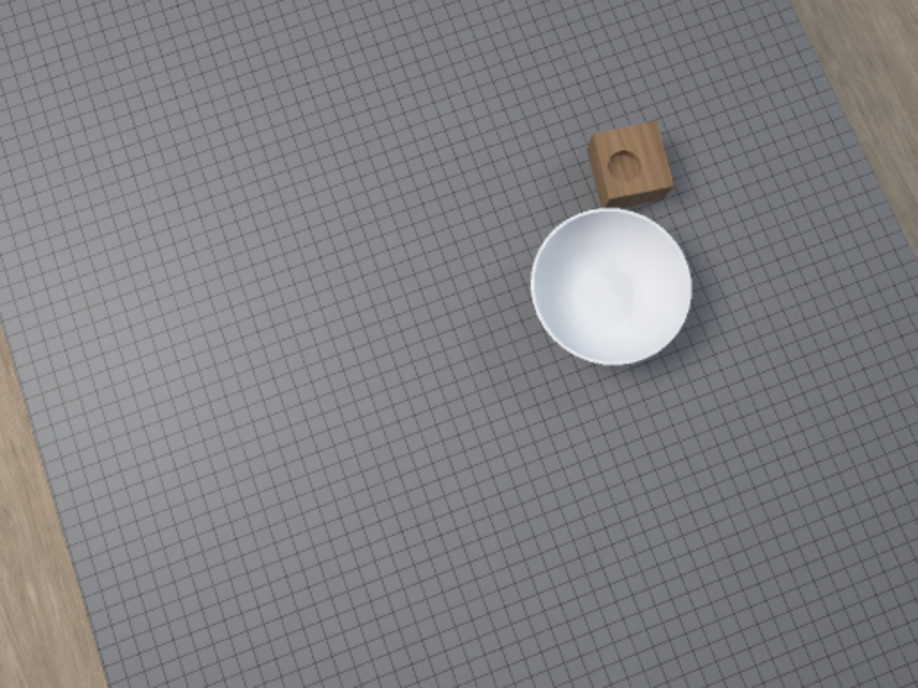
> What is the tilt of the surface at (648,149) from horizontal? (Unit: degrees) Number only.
1
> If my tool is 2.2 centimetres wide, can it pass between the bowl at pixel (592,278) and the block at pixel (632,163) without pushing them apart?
Nope
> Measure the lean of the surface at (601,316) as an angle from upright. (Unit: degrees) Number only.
90
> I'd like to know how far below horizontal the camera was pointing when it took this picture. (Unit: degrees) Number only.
80
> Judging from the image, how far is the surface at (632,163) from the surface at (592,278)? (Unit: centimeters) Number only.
12.8
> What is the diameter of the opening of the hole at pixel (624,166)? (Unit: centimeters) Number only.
3.5
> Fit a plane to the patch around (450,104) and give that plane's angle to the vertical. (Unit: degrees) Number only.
90
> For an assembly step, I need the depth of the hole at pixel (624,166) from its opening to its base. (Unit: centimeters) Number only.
1.1
